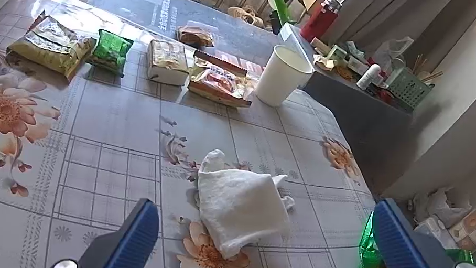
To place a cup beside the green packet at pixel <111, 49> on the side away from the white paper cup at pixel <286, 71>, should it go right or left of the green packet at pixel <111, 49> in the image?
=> Left.
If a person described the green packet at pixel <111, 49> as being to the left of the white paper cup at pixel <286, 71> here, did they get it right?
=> Yes.
